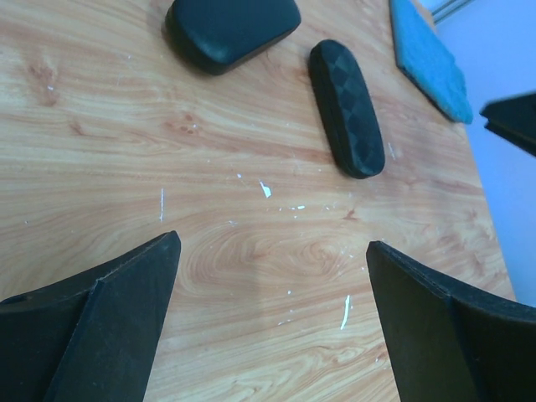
### Robot, how far are your fingertips from the black case at (341, 92)? Round it. Tell me briefly.
Estimated at 0.25 metres.

